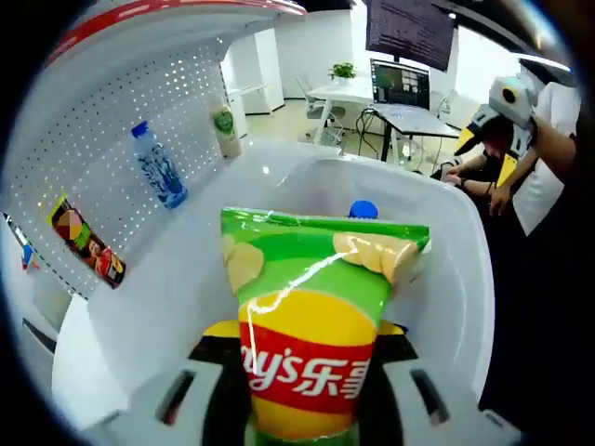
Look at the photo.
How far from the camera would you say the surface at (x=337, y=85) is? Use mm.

2006

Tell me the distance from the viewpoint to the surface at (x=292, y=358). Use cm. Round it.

6

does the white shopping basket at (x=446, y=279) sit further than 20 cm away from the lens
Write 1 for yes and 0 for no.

1

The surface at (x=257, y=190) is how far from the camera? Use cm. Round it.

39

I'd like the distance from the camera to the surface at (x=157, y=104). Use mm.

301

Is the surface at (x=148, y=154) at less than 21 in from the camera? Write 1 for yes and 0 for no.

1

